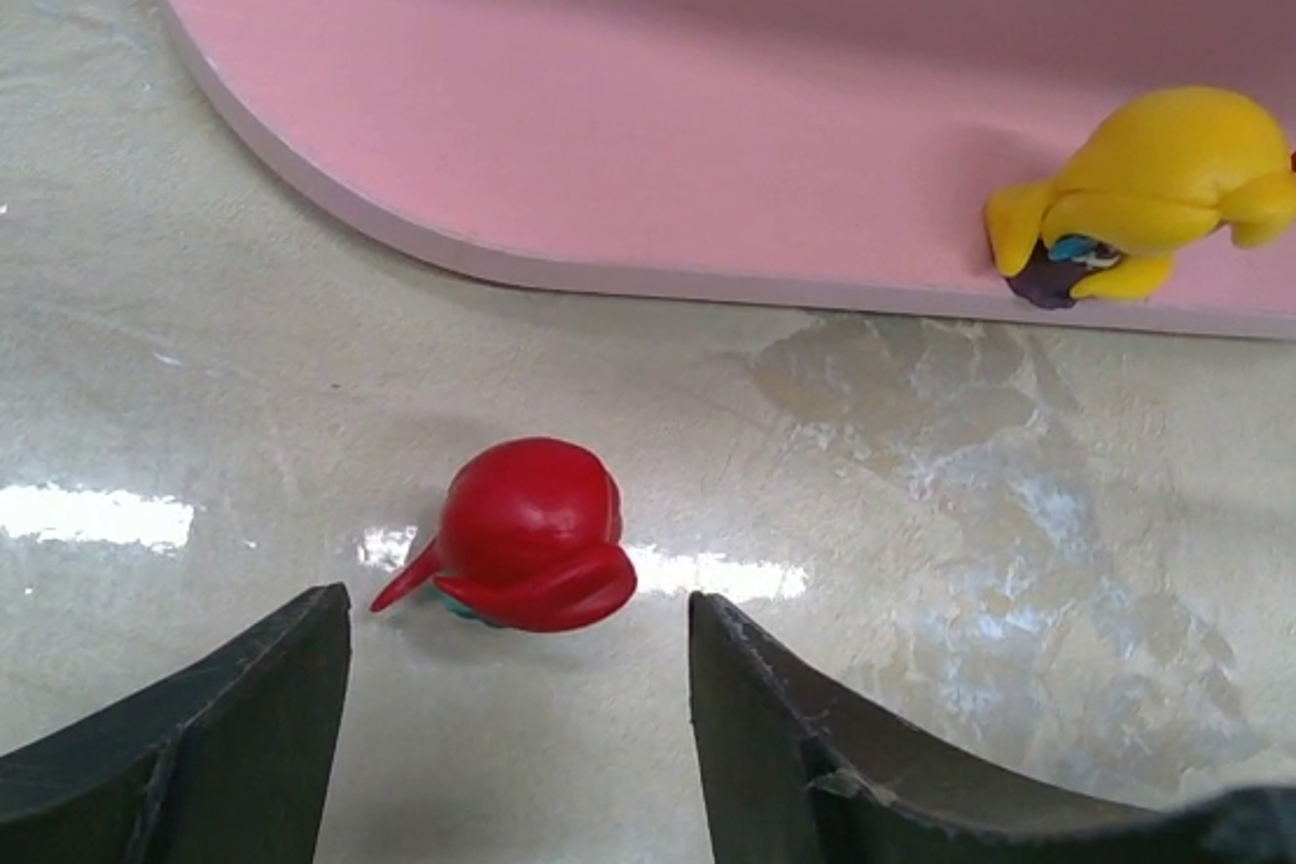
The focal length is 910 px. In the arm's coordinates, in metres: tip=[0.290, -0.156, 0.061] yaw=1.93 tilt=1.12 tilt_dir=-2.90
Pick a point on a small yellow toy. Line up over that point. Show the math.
Small yellow toy: at (1187, 162)
Spot straight below the gripper: (512, 623)
Error right in the picture ~ 0.119 m
Error up in the picture ~ 0.084 m
Picture right, in the arm's axes = (cos(yaw), sin(yaw)) = (cos(1.93), sin(1.93)) = (-0.352, 0.936)
Picture up, in the arm's axes = (-sin(yaw), cos(yaw)) = (-0.936, -0.352)
Move = error right * picture right + error up * picture up = 0.119 * (-0.352, 0.936) + 0.084 * (-0.936, -0.352) = (-0.121, 0.082) m
Target = tip + move = (0.290, -0.156) + (-0.121, 0.082) = (0.169, -0.074) m
Distance to move = sqrt((-0.121)**2 + 0.082**2) = 0.146 m
Already lined up (within 0.02 m)? 0.146 >= 0.02, so no
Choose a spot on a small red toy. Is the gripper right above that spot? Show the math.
Small red toy: at (528, 556)
Spot straight below the gripper: (512, 623)
Error right in the picture ~ 0.002 m
Error up in the picture ~ 0.011 m
Picture right, in the arm's axes = (cos(yaw), sin(yaw)) = (cos(1.93), sin(1.93)) = (-0.352, 0.936)
Picture up, in the arm's axes = (-sin(yaw), cos(yaw)) = (-0.936, -0.352)
Move = error right * picture right + error up * picture up = 0.002 * (-0.352, 0.936) + 0.011 * (-0.936, -0.352) = (-0.011, -0.002) m
Target = tip + move = (0.290, -0.156) + (-0.011, -0.002) = (0.279, -0.158) m
Distance to move = sqrt((-0.011)**2 + (-0.002)**2) = 0.011 m
Lined up (within 0.02 m)? 0.011 < 0.02, so yes
